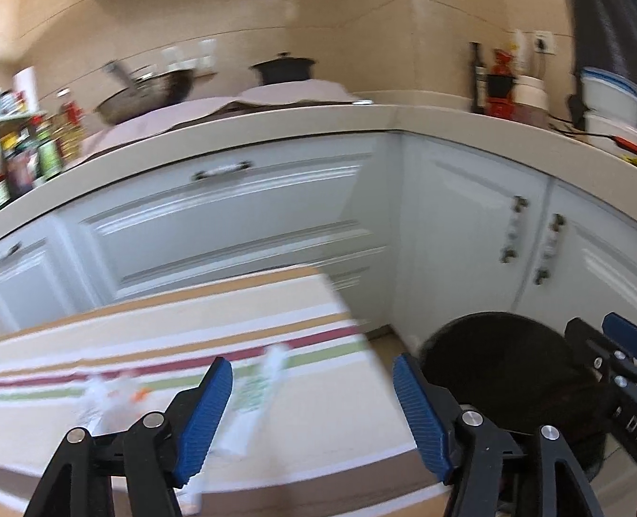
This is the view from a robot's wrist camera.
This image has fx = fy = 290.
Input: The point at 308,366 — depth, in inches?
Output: 8.7 inches.
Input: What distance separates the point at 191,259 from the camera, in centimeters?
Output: 61.6 centimeters.
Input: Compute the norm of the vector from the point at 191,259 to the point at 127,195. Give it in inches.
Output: 8.3 inches.
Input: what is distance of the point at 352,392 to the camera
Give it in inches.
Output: 7.7 inches.
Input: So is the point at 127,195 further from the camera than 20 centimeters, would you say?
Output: Yes.
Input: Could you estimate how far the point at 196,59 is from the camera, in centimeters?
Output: 77.2 centimeters.
